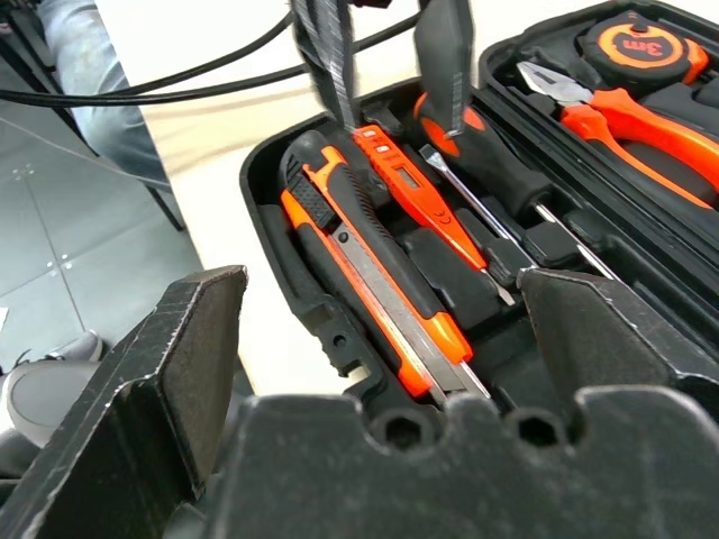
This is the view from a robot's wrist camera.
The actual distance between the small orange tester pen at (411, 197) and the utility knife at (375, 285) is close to 0.051m.
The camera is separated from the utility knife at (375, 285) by 0.188m.
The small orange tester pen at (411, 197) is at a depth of 0.212m.
